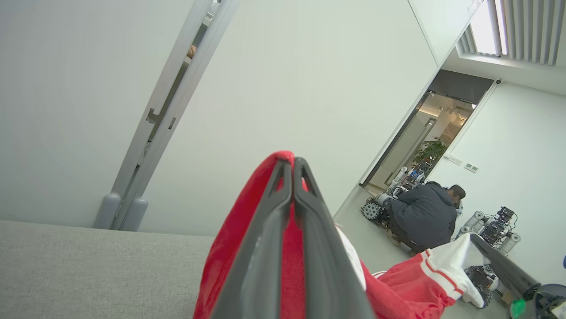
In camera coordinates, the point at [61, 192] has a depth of 51.5 cm.
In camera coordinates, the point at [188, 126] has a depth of 59.6 cm.
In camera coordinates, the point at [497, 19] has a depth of 307.8 cm.
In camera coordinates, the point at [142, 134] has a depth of 55.3 cm.
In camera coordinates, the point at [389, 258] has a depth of 214.3 cm.
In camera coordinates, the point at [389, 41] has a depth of 84.1 cm.
